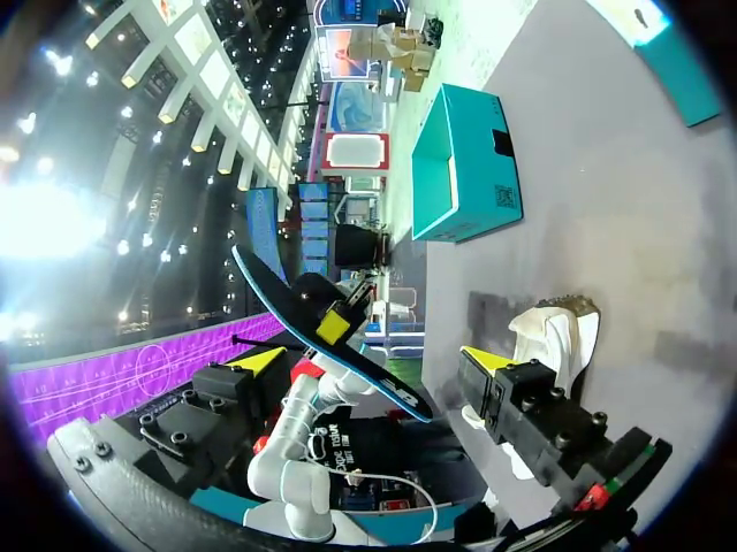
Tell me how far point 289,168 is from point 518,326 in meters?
9.080

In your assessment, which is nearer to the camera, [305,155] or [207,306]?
[207,306]

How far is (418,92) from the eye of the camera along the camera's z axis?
394.1 centimetres

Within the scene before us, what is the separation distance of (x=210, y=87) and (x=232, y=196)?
138.45 inches

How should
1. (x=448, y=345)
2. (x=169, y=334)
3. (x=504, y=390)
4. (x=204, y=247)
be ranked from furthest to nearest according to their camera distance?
(x=204, y=247) → (x=169, y=334) → (x=448, y=345) → (x=504, y=390)

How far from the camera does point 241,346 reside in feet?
23.631

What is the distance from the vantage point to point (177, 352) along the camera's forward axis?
4496 millimetres

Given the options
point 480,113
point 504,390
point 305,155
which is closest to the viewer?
point 504,390

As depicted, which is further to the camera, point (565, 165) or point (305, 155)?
point (305, 155)

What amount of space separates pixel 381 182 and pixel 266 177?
3.953m

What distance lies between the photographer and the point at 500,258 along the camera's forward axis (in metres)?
0.478

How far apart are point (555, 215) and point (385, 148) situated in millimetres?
7555

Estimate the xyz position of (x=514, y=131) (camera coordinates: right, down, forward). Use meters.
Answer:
(0.284, -0.270, 0.382)

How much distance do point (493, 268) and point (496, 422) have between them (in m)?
0.499

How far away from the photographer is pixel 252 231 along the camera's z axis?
7.040m

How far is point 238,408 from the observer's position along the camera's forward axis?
0.210ft

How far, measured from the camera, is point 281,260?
7479mm

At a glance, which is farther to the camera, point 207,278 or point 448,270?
point 207,278

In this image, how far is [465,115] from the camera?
0.394m

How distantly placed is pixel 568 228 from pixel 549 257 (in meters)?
0.062

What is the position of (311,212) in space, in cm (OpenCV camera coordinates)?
(-200.8, -169.8, 759.4)

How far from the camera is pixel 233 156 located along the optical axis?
587.6cm

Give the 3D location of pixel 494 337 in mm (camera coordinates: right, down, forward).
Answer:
(269, 163, 481)
